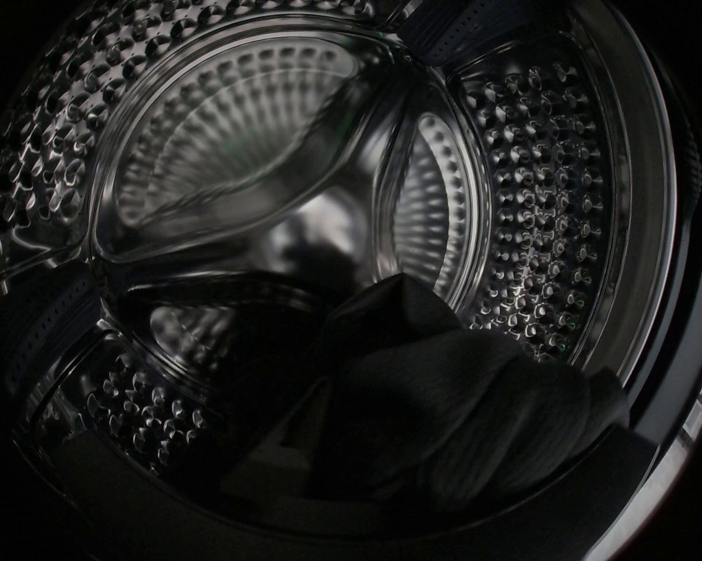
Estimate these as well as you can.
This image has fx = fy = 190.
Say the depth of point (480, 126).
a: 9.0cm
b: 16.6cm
b

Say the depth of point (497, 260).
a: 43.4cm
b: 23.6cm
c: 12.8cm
b

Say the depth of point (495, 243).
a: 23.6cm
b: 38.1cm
a

